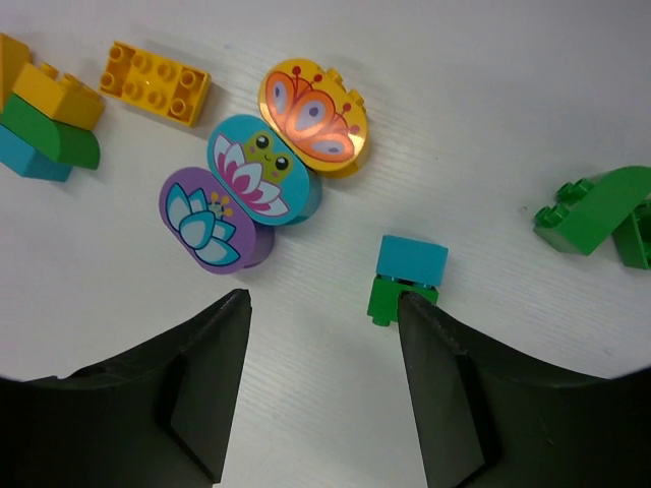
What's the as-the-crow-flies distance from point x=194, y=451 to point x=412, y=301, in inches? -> Roughly 2.9 in.
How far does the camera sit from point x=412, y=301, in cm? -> It's roughly 12.8 cm from the lens.
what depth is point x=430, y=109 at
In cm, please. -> Looks like 21.7 cm.
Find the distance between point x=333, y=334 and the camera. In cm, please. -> Around 23.0 cm.
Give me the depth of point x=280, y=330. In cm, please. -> It's roughly 23.6 cm from the lens.
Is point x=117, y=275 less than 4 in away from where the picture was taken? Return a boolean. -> False
